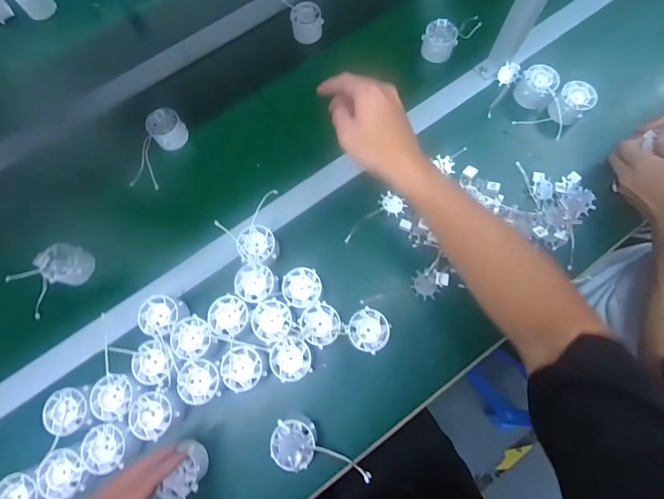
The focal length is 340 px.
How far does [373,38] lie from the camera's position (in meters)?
0.565

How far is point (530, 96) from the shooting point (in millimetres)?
502

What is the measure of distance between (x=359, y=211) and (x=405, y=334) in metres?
0.178

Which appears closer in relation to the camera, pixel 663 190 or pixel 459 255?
pixel 459 255

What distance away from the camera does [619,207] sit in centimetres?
47.3

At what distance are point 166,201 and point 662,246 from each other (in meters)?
0.696

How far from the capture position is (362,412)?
0.428 m

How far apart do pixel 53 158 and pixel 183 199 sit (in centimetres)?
31.1

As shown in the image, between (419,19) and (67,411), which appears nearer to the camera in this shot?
(67,411)

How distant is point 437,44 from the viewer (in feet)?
1.750

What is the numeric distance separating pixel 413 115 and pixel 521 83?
0.167m

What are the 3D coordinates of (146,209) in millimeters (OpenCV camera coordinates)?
(-308, -67, 563)

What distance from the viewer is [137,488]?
0.306m

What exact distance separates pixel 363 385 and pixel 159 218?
42.7 cm

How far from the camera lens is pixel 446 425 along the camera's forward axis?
110.4 centimetres

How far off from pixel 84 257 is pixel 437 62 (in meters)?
0.606

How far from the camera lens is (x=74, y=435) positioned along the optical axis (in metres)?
0.384

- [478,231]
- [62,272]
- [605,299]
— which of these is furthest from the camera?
[605,299]

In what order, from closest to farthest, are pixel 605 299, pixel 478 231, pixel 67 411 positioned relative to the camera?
pixel 478 231
pixel 67 411
pixel 605 299

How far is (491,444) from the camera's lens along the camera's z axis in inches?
39.95

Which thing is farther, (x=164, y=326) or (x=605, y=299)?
(x=605, y=299)

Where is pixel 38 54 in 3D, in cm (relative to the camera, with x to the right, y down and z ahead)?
(-58.8, -39.1, 68.0)

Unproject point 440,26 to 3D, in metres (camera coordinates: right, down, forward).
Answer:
(0.169, -0.348, 0.531)
